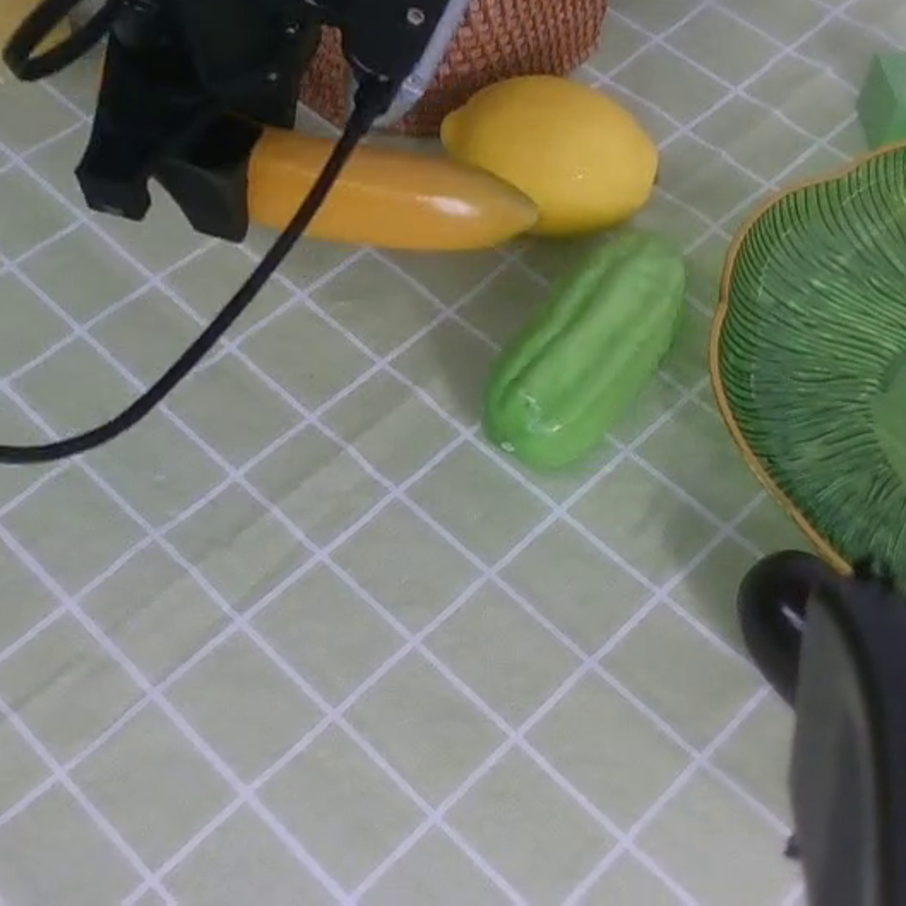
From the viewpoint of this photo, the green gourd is 57 centimeters away.
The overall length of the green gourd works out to 11 centimeters.
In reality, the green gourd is 5 centimeters wide.
